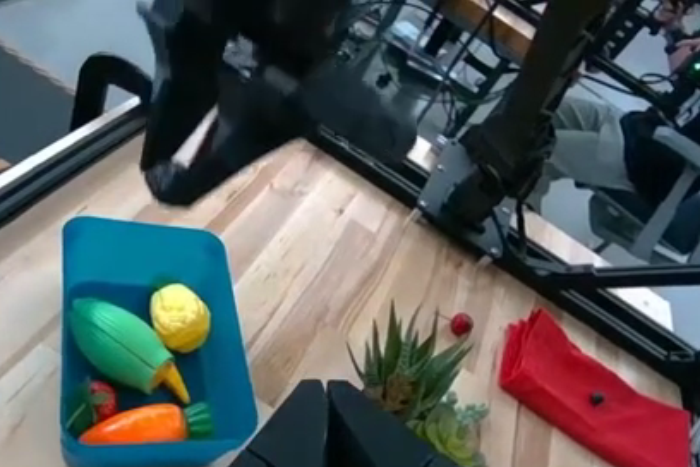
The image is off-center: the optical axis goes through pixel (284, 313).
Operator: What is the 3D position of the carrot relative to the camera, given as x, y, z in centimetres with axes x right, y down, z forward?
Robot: -8.9, 7.6, 37.5
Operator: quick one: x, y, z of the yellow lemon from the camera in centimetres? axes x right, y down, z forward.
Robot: -8.0, -0.2, 42.9
